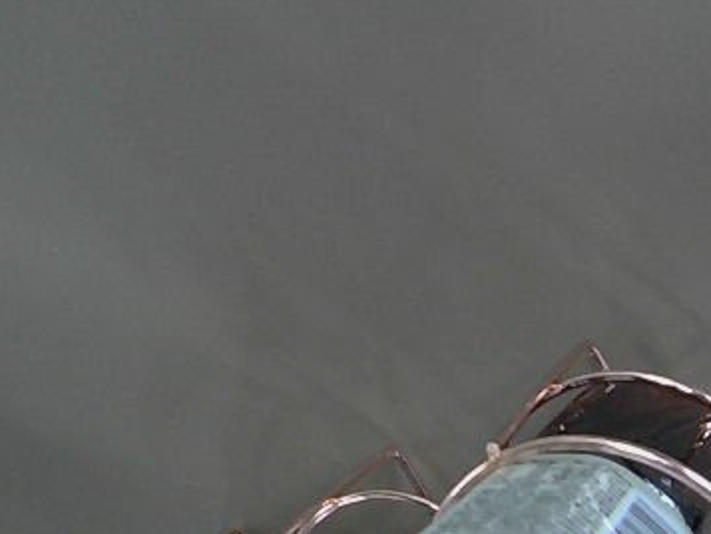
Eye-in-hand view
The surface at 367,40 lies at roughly 12.5 inches from the camera.
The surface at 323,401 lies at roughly 14.3 inches from the camera.
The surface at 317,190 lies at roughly 13.3 inches from the camera.
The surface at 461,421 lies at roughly 13.8 inches from the camera.
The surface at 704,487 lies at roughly 9.4 inches from the camera.
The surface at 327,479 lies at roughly 14.7 inches from the camera.
